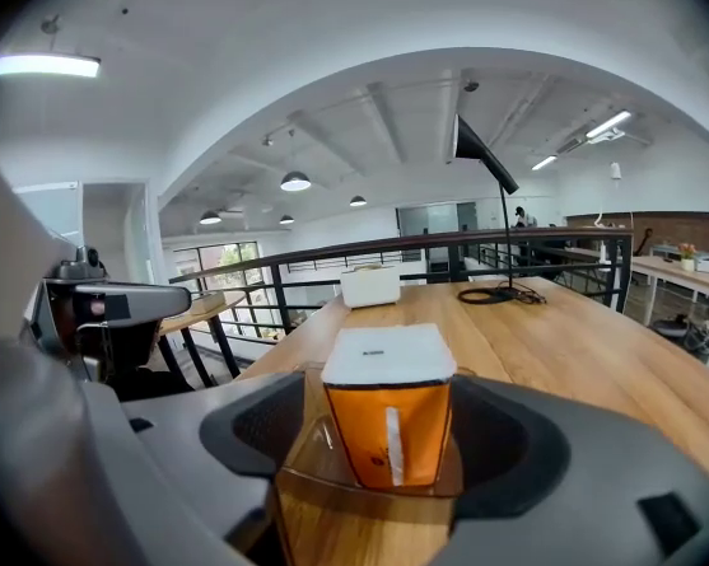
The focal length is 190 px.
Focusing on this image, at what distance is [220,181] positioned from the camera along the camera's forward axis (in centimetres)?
429.9

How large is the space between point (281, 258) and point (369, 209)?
5.237m

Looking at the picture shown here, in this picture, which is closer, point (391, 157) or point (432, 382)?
point (432, 382)

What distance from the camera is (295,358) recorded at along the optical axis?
428 mm

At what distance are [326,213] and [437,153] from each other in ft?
12.905

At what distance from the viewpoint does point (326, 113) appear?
2941mm

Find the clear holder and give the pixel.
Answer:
(312, 458)

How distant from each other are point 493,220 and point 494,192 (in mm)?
847

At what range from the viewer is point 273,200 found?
18.934 ft

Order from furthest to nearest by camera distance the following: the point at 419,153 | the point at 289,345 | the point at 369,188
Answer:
the point at 369,188, the point at 419,153, the point at 289,345

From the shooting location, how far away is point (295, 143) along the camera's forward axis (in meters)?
3.552

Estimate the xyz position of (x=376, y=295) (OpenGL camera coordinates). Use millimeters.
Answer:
(75, -44, -663)

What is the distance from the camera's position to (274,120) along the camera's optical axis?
124.6 cm

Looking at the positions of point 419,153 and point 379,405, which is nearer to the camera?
point 379,405

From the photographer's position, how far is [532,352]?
0.916ft

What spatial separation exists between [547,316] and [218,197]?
22.609 feet

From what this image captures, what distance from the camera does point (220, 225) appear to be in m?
5.045

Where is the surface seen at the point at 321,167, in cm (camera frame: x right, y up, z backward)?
(-94.4, 316.9, -482.5)
